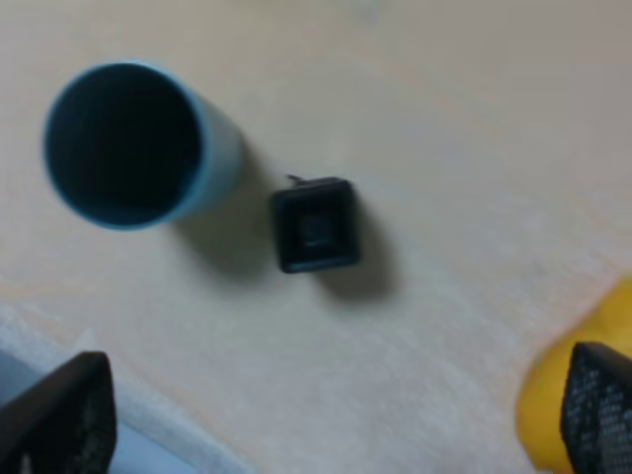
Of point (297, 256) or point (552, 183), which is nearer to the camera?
point (297, 256)

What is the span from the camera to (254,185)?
353mm

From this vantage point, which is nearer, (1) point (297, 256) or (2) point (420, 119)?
(1) point (297, 256)

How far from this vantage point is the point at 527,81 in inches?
13.45

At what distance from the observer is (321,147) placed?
349 mm

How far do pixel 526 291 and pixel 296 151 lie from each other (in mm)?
158

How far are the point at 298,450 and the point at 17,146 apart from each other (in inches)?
9.70

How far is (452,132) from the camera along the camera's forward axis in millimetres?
346

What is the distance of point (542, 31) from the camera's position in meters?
0.338

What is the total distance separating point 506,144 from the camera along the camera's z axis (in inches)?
13.62

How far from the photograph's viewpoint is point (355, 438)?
0.368 metres

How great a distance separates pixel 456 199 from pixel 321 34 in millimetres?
122

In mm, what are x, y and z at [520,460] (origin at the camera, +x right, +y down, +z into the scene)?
(122, 134, 366)

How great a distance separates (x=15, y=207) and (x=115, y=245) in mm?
62

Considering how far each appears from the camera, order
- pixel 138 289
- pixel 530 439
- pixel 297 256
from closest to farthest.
pixel 297 256, pixel 530 439, pixel 138 289

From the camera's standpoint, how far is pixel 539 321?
1.168 ft

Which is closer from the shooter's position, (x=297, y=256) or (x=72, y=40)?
(x=297, y=256)

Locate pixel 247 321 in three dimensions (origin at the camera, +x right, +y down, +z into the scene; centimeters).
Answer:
(-4.3, 5.0, 36.2)

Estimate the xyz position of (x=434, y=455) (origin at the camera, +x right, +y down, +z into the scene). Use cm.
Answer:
(7.0, 13.2, 36.7)

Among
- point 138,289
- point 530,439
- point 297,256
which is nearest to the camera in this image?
point 297,256

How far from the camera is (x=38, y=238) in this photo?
36.1cm

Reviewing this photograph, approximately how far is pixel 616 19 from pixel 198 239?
0.875ft

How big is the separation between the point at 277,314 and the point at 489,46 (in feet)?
0.642
